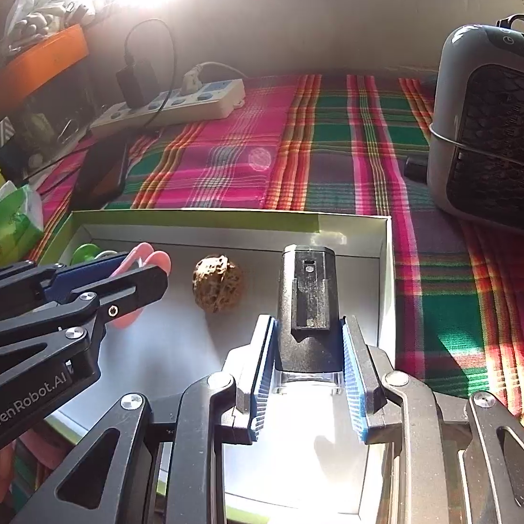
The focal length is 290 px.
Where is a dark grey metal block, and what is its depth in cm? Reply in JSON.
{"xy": [308, 293], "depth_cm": 11.7}
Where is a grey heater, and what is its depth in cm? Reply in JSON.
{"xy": [519, 132], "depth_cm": 11.8}
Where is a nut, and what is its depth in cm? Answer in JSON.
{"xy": [217, 284], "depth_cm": 14.5}
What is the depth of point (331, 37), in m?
0.359
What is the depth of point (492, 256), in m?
0.166
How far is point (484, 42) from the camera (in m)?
0.097
